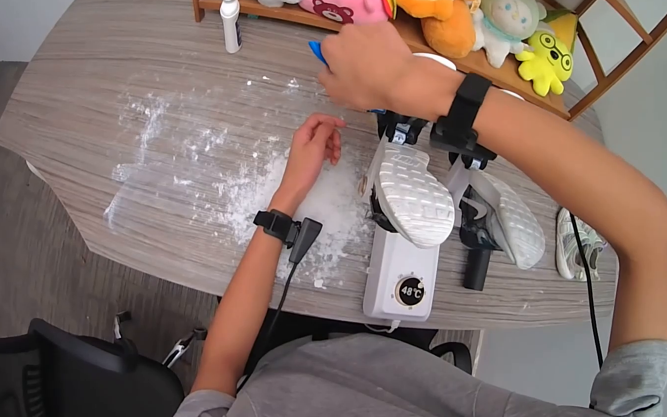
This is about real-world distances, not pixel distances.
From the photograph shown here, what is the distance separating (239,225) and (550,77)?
79.8 cm

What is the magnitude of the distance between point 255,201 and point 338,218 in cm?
13.9

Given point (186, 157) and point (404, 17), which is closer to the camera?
point (186, 157)

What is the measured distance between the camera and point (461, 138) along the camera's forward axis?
21.8 centimetres

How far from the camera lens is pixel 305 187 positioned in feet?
1.414

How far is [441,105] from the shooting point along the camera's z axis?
0.709 ft

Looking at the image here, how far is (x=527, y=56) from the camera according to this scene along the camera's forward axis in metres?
0.587

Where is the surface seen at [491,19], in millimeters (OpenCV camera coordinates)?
(367, -430, 530)

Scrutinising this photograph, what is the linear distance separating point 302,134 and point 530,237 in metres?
0.345

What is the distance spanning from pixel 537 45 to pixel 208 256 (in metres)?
0.874

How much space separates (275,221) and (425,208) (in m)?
0.223

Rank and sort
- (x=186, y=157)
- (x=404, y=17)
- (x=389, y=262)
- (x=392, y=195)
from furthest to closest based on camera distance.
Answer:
(x=404, y=17)
(x=186, y=157)
(x=389, y=262)
(x=392, y=195)

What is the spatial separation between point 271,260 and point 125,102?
0.435 meters

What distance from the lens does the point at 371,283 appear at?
1.568ft

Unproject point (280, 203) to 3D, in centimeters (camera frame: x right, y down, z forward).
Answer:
(-7.4, -0.7, 42.3)

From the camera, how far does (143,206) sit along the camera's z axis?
445mm

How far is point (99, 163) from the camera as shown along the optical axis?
0.439m

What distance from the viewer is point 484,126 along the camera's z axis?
204 mm

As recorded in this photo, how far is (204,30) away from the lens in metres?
0.545

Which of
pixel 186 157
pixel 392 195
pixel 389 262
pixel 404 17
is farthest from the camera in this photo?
pixel 404 17

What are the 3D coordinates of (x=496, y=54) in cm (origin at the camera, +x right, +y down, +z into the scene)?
(39.8, -36.6, 58.8)
